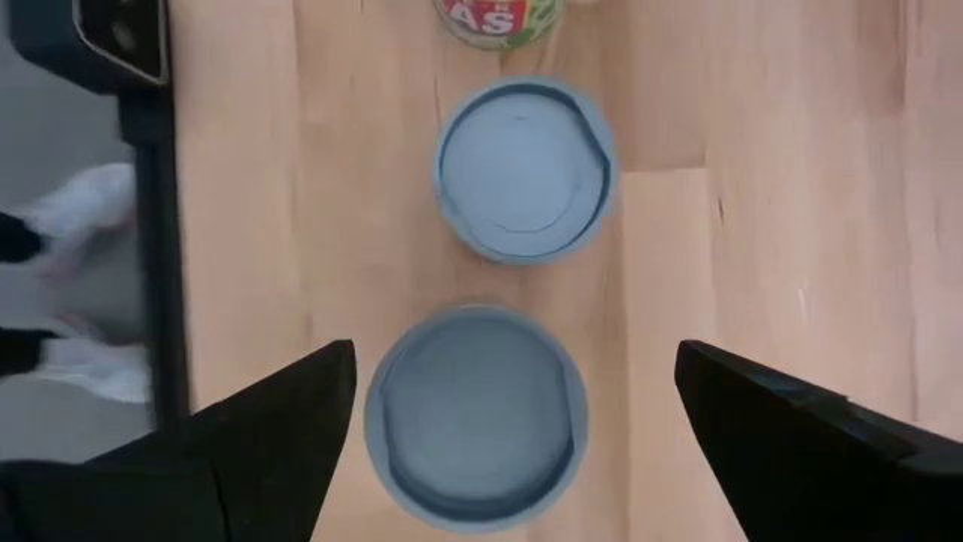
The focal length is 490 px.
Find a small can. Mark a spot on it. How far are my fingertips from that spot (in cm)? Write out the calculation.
Where the fingertips would meet: at (522, 358), depth ≈ 10.9 cm
Small can: at (497, 23), depth ≈ 19.6 cm
Ahead = object depth - fingertip depth = 19.6 - 10.9 = 8.7 cm
Right of the fingertips ≈ -0.2 cm
Down from the fingertips ≈ -12.1 cm
Total distance = √(ahead² + right² + down²) = √(8.7² + (-0.2)² + (-12.1)²) = 14.9 cm
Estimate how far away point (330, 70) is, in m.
0.219
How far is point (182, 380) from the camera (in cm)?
21.7
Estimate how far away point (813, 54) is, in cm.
22.1
